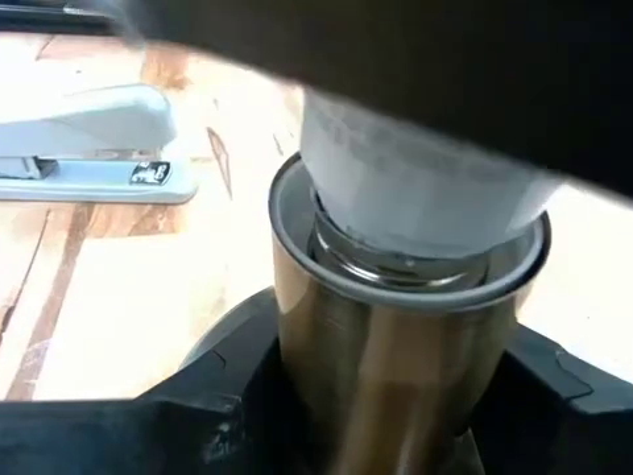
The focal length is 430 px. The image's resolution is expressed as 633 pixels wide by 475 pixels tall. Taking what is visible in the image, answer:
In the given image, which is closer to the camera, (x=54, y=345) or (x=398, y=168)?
(x=398, y=168)

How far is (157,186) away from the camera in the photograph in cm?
21.8

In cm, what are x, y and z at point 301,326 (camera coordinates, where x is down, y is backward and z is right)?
(1.4, -6.7, -0.2)

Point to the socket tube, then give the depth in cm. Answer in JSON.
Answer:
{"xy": [396, 356], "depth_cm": 6.1}

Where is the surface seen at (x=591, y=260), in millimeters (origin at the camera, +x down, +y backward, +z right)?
(12, -210, 141)

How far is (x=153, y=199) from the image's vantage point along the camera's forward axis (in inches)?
8.55

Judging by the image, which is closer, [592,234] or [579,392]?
[579,392]

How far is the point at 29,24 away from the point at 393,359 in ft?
1.55

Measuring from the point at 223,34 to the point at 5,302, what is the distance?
17.1 cm

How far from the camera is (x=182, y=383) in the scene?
6.2cm

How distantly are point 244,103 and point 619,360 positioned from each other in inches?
11.09

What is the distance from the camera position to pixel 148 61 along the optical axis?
372 mm

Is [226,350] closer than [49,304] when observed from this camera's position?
Yes

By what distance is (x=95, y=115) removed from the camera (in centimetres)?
19.5

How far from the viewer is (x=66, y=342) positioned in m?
0.15

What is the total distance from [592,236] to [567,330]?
83mm

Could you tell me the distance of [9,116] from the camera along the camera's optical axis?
0.645 ft

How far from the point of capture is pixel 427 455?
7.8 centimetres
